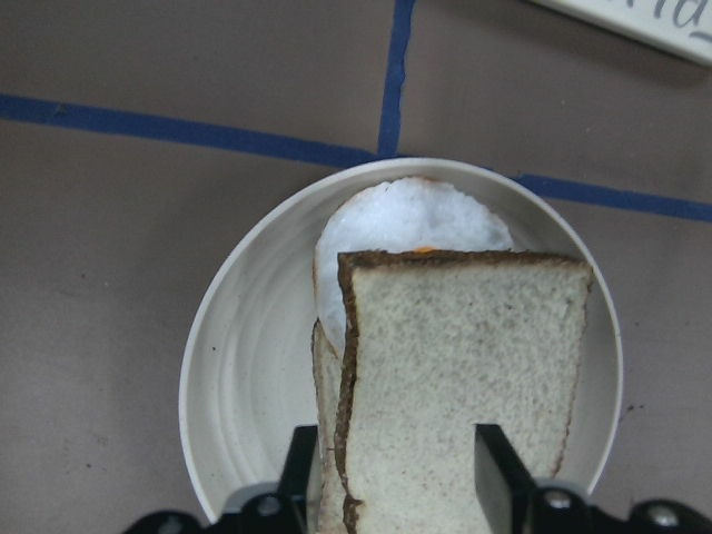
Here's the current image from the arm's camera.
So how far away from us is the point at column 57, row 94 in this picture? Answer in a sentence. Looking through the camera, the point at column 57, row 94 is about 21 centimeters away.
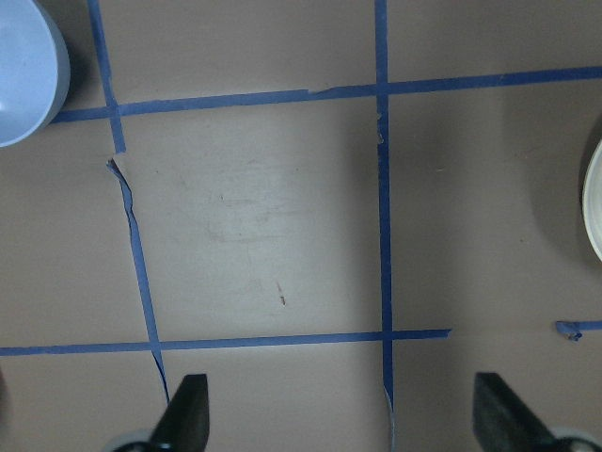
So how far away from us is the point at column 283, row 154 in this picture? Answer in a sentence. Looking through the camera, the point at column 283, row 154 is about 40 centimeters away.
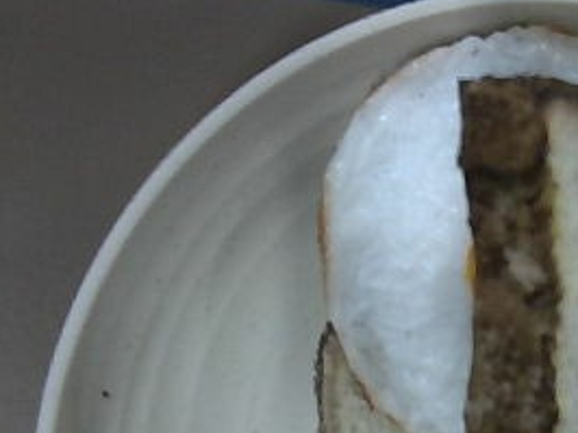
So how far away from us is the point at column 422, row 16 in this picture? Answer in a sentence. Looking through the camera, the point at column 422, row 16 is about 19 centimeters away.
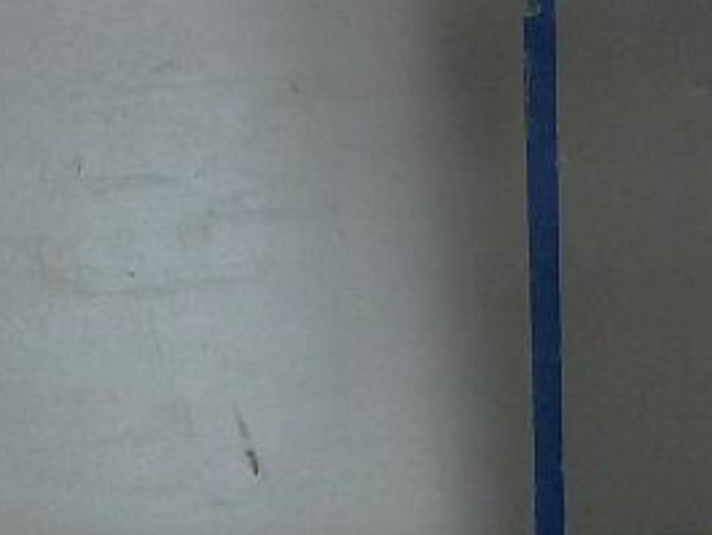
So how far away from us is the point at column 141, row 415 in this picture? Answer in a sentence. Looking through the camera, the point at column 141, row 415 is about 44 centimeters away.
